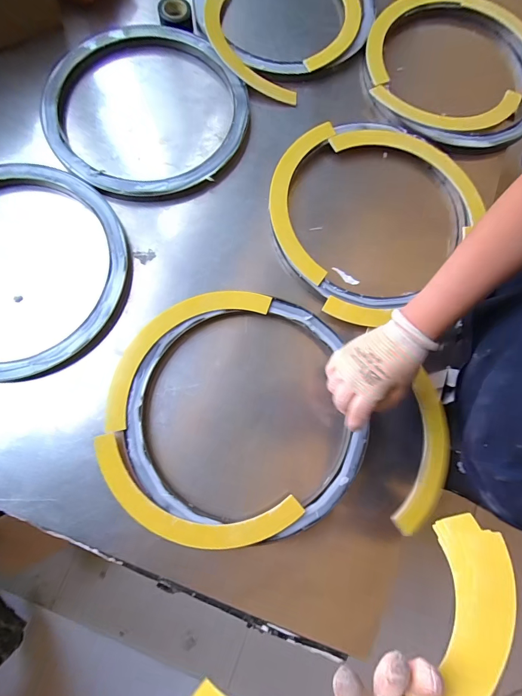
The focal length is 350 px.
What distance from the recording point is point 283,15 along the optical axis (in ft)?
2.261

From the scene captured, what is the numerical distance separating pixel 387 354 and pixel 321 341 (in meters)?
0.121

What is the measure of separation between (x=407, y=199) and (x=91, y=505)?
67.7cm

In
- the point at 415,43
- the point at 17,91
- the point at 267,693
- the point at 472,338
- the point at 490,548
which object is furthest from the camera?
the point at 267,693

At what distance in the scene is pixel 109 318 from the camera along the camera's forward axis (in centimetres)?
51.3

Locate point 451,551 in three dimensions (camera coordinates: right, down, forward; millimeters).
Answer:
(173, 185, 315)

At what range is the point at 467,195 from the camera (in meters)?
0.571

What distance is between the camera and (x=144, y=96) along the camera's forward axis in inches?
24.28

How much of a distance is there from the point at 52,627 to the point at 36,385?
104.7 cm

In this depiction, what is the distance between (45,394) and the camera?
492 millimetres

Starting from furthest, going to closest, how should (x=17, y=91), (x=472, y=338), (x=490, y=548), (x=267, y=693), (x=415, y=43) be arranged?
(x=267, y=693) > (x=415, y=43) > (x=17, y=91) > (x=472, y=338) > (x=490, y=548)

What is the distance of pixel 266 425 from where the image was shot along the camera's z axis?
0.501 metres

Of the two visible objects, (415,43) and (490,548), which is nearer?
(490,548)

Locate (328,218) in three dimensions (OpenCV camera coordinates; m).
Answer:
(0.111, -0.214, 0.571)

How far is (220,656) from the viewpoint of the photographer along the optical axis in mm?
1065

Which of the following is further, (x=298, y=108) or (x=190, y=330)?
(x=298, y=108)

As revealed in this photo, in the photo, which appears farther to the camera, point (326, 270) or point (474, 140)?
point (474, 140)

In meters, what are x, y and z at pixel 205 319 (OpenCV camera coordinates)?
(-0.082, -0.043, 0.508)

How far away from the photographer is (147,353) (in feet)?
1.618

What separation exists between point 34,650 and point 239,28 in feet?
5.600

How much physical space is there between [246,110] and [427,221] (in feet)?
1.194

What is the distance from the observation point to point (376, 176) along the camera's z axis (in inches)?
23.45

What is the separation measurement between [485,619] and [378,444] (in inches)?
15.20
